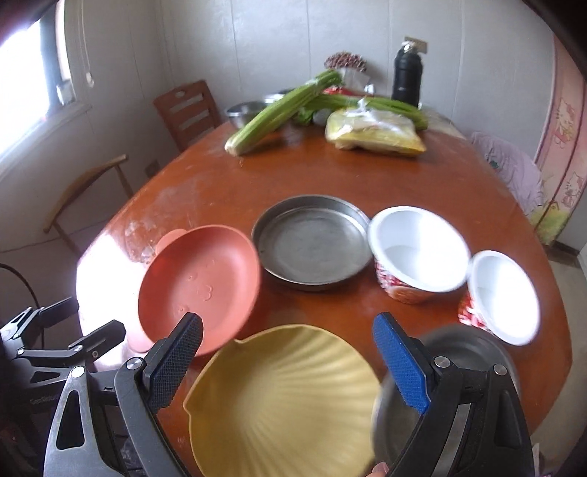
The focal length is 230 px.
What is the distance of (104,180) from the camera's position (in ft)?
2.575

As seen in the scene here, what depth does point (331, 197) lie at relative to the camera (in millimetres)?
292

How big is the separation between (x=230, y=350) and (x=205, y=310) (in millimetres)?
63

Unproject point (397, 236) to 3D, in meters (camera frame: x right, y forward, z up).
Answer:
(0.120, 0.245, 0.003)

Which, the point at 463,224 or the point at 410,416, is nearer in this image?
the point at 410,416

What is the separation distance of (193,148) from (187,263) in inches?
16.23

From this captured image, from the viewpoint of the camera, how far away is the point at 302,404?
14.3 cm

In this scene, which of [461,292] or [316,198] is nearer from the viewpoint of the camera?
[461,292]

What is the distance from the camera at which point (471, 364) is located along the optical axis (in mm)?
132

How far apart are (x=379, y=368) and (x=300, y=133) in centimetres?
52.5

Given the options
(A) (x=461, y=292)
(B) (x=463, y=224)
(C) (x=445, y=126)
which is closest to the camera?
(A) (x=461, y=292)

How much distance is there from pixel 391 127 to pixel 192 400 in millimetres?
551

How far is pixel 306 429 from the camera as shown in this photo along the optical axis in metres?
0.128

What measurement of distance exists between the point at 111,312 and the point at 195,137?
1131 mm

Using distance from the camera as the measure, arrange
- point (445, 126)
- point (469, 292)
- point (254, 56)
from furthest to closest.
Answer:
point (254, 56) → point (445, 126) → point (469, 292)

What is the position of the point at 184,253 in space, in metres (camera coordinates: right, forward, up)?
(-0.129, 0.250, -0.017)

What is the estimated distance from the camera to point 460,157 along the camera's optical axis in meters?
0.463

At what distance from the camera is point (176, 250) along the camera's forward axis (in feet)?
0.807

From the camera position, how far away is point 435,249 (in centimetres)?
22.1

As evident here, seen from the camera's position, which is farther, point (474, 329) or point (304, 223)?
point (304, 223)

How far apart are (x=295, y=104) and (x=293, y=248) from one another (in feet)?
1.298

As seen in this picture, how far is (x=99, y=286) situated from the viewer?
236mm

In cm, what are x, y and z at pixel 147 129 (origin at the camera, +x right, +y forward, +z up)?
(-82.9, 100.5, 63.8)
